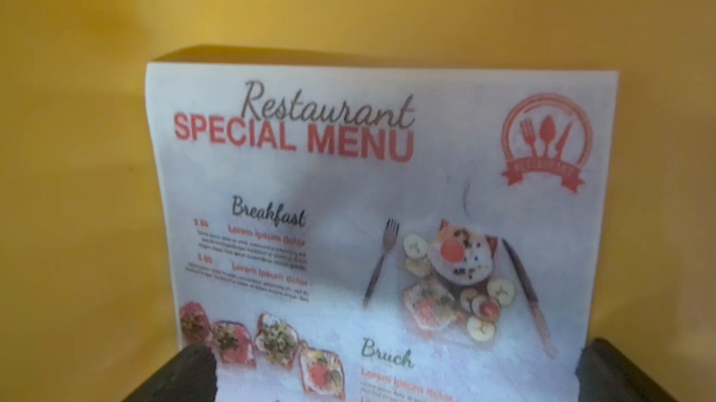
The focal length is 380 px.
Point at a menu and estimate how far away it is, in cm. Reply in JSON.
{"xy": [384, 204], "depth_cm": 10.7}
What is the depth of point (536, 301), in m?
0.102
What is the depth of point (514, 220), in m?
0.100
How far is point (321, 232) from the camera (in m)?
0.114
